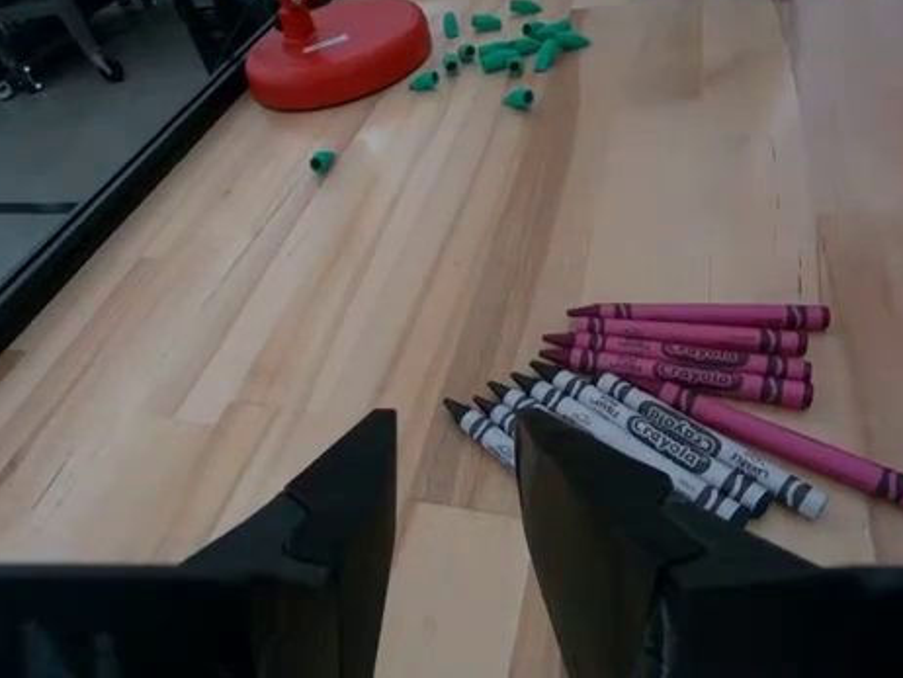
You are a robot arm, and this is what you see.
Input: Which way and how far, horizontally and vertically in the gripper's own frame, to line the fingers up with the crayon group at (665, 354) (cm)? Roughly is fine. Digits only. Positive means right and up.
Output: [8, -3]
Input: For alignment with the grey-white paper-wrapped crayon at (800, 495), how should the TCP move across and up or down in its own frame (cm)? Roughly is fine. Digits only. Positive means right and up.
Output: [10, -5]
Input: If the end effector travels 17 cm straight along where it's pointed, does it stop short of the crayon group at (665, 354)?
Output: no
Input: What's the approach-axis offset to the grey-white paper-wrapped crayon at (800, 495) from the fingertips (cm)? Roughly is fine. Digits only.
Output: 6
